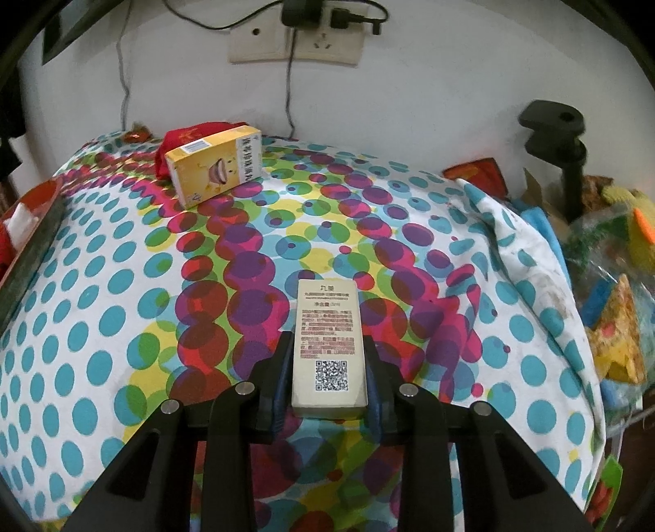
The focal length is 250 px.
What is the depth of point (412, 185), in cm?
25.1
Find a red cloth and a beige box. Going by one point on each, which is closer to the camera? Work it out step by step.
Red cloth: at (180, 137), depth ≈ 19.4 cm
Beige box: at (330, 344), depth ≈ 10.2 cm
Compare the depths: 10.2 < 19.4
Closer: beige box
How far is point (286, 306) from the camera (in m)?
0.143
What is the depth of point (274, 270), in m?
0.160
